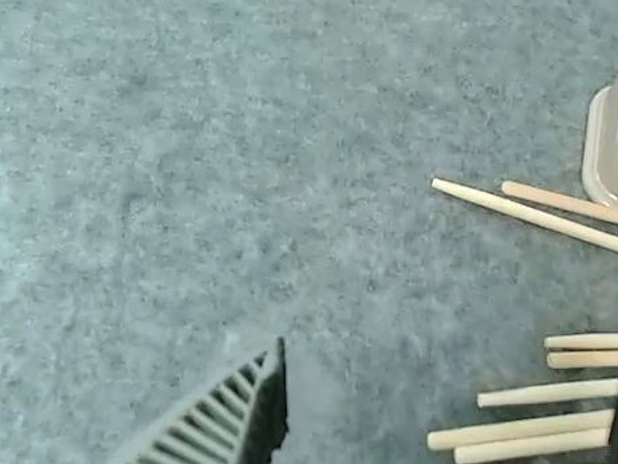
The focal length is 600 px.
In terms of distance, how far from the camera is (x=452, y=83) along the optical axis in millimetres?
238

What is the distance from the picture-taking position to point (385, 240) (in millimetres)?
211

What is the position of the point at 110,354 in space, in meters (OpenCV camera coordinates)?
(-0.064, 0.040, 0.201)

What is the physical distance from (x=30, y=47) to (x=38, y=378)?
5.33 inches

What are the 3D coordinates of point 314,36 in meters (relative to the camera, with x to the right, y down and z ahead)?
(0.002, -0.079, 0.252)

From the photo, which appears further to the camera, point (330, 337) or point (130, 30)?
point (130, 30)

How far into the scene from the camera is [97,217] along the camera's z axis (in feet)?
0.73

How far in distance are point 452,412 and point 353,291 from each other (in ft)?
0.17

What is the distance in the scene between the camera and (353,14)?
0.26 m

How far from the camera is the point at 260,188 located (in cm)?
22.3

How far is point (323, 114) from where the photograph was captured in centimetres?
23.5

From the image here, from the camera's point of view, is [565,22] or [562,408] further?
[565,22]

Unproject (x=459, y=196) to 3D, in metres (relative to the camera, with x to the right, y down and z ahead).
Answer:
(0.054, -0.013, 0.216)

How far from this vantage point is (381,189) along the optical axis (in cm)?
22.0

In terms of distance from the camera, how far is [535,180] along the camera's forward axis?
219 mm

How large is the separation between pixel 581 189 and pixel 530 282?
0.147ft

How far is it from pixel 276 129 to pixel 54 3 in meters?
0.11

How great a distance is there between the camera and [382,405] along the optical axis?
0.19 m

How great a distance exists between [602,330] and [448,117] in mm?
96

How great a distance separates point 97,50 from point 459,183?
0.502 feet
